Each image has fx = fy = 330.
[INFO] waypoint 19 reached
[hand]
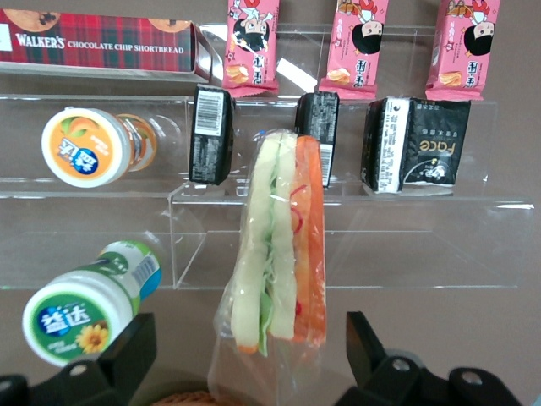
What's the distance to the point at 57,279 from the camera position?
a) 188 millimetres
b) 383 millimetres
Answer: a
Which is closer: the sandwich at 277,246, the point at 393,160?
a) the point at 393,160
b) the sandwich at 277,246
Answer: b
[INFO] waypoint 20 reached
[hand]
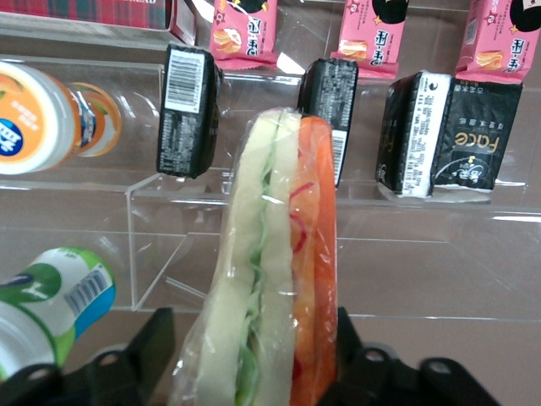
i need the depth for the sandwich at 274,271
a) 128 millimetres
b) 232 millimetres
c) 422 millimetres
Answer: a
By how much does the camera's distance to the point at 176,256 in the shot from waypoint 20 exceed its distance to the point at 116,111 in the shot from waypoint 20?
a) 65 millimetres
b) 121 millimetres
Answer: b
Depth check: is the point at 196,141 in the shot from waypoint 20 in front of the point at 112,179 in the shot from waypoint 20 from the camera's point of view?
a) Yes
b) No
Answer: a
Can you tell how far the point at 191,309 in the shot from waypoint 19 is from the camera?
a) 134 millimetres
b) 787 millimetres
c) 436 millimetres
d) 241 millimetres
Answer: c
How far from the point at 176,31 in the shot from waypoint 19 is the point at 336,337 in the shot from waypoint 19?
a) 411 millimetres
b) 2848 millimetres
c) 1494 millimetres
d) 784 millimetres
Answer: a
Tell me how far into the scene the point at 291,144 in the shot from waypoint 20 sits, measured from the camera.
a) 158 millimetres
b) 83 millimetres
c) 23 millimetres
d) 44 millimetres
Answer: a
